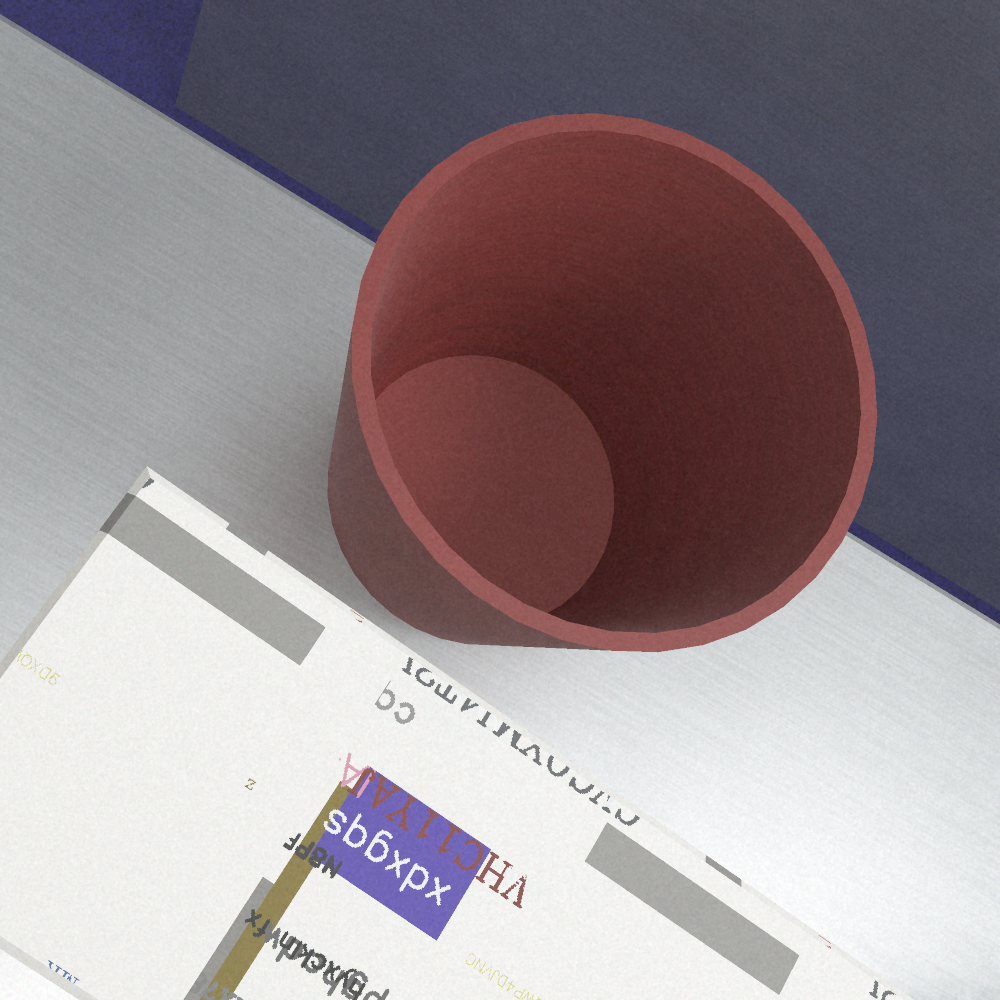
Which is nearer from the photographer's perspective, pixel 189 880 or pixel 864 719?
pixel 189 880

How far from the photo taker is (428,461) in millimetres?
347

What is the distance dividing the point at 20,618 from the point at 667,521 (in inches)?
4.85

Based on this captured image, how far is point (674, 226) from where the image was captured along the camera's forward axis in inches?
12.00

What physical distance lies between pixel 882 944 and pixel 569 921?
0.749ft

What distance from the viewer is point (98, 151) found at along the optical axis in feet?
1.133

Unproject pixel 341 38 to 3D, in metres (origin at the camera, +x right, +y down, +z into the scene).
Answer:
(-0.081, -0.235, 0.882)

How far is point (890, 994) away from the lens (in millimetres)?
155

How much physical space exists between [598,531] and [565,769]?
0.205 meters

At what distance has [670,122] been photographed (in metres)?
0.815

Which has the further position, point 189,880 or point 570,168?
point 570,168

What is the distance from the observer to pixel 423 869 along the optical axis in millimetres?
145

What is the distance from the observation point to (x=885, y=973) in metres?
0.355

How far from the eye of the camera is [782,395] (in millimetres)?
306

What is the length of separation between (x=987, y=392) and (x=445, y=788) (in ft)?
2.609

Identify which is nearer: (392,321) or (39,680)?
(39,680)

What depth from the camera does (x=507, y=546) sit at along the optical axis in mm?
348

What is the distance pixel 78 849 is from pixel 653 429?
219 millimetres

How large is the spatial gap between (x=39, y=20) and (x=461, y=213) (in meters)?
0.806

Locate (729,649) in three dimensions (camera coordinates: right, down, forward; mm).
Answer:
(48, 31, 361)

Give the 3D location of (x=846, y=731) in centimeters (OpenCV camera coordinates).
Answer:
(7.3, 4.9, 36.5)

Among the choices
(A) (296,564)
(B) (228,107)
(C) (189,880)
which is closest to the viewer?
(C) (189,880)

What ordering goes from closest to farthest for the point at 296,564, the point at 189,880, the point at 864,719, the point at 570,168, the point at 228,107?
1. the point at 189,880
2. the point at 570,168
3. the point at 296,564
4. the point at 864,719
5. the point at 228,107
